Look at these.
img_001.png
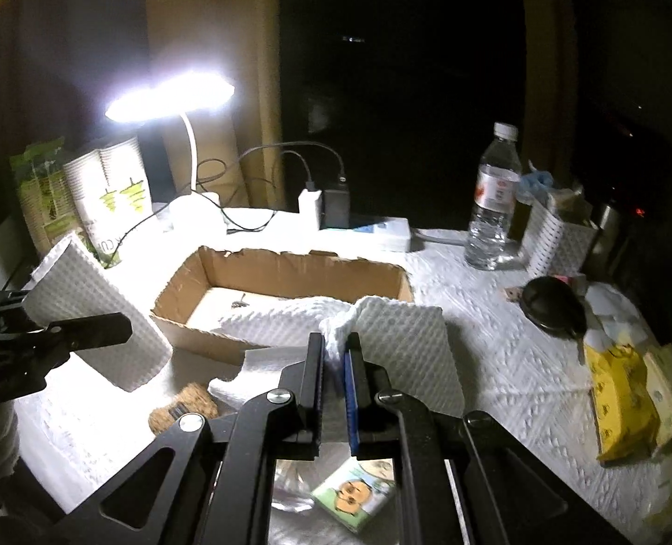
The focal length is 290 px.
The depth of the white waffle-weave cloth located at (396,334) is 5 inches.
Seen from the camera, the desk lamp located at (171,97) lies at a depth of 9 inches.
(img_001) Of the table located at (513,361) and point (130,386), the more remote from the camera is the table located at (513,361).
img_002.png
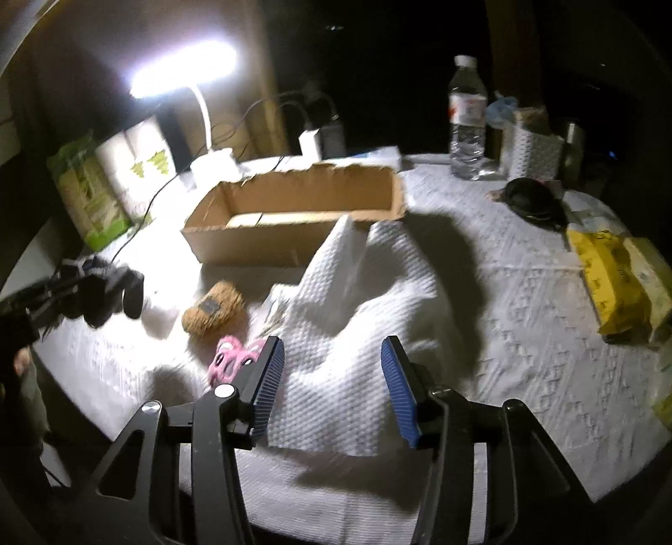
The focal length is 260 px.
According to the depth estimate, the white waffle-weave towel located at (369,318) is 7 inches from the camera.
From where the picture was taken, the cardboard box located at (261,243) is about 10 inches away.
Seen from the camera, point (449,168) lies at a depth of 17 inches.
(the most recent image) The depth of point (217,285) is 10 inches.
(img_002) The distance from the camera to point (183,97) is 18 inches.
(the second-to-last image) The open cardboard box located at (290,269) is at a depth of 13 inches.
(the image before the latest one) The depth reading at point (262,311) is 6 inches.
